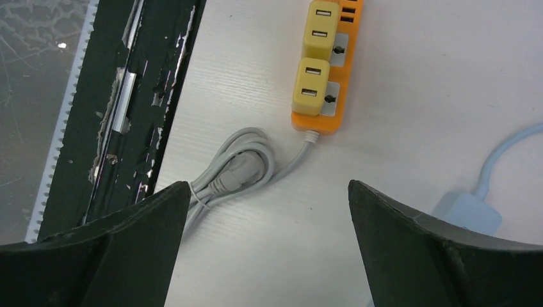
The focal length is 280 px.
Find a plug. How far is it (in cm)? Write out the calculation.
Location: (314, 68)
Endpoints: (295, 84), (325, 89)
Size in pixels = √((325 - 295)² + (89 - 84)²) = 30 px
True size ≈ 2.5 cm
Distance from the camera = focal length × true size / size in pixels = 280 × 2.5 / 30 = 23.3 cm
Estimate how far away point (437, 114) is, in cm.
28.6
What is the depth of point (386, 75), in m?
0.292
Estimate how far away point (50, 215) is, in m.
0.312
